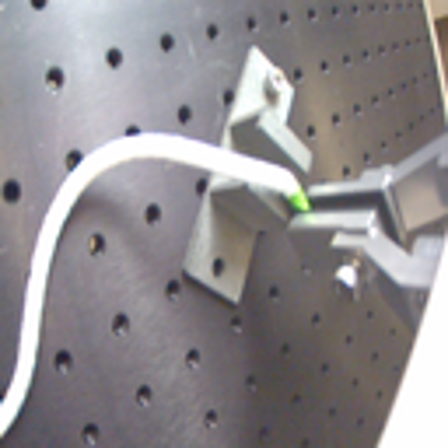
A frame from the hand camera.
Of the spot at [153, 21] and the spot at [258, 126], the spot at [258, 126] is higher.
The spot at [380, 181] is 70 mm above the tabletop.
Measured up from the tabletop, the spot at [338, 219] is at 60 mm.
